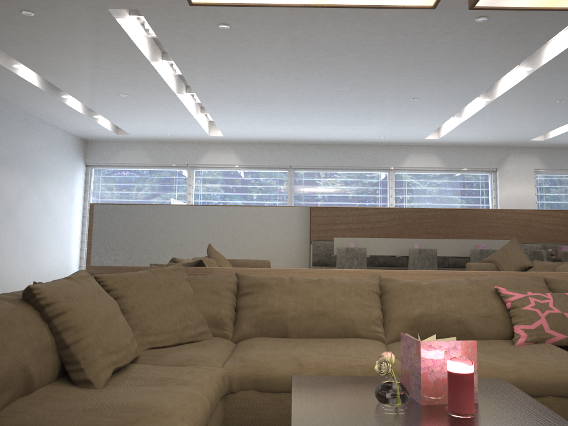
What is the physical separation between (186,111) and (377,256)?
16.1 feet

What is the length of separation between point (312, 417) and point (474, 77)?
4.86 metres

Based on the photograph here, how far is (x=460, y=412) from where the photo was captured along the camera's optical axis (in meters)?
1.35

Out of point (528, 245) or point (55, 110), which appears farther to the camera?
point (55, 110)

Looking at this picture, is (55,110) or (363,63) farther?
(55,110)

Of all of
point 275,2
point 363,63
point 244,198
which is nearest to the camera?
point 275,2

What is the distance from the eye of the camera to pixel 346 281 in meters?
2.61

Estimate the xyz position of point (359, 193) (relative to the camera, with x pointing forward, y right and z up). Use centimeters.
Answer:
(950, 132, 35)

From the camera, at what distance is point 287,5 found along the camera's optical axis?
2.45 metres

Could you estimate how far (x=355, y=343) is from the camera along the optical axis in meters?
2.35

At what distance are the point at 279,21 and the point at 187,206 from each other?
1949 mm

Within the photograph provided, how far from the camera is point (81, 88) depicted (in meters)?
6.12

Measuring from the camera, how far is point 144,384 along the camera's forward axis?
1717 mm

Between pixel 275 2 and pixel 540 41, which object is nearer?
pixel 275 2

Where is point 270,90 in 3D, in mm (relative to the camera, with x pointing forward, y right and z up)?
(6055, -150, 1374)

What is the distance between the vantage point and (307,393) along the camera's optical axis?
60.8 inches

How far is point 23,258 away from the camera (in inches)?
294

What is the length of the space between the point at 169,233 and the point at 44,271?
6046 mm

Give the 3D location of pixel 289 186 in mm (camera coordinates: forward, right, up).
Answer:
(9489, 92, 454)

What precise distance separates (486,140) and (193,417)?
8.31 metres

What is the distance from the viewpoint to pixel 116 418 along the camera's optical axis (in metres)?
1.39

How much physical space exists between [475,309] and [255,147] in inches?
285

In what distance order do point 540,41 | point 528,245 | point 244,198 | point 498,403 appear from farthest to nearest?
point 244,198
point 540,41
point 528,245
point 498,403
